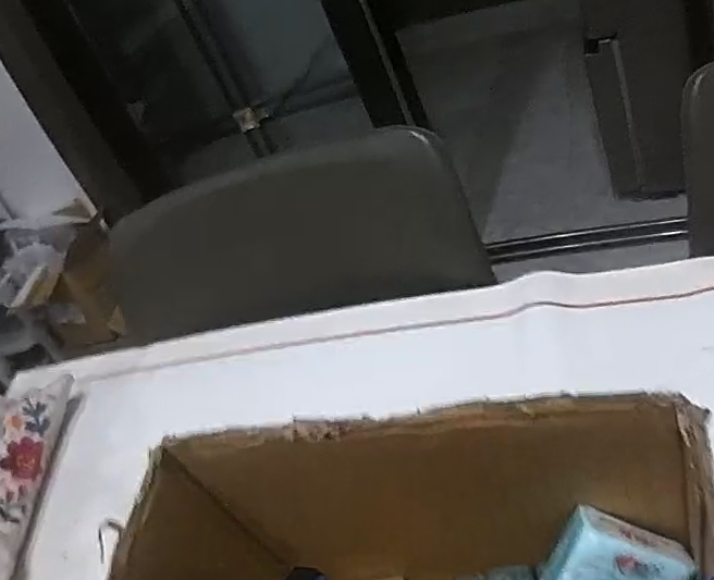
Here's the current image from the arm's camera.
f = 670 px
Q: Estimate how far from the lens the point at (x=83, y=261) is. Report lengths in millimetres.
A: 1687 millimetres
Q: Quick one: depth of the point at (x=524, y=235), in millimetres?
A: 1732 millimetres
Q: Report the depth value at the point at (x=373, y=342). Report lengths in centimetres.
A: 52.2 centimetres
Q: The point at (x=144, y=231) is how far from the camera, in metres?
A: 0.631 metres
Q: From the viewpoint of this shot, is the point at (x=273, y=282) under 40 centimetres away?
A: no
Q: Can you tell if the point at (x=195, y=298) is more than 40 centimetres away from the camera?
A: yes
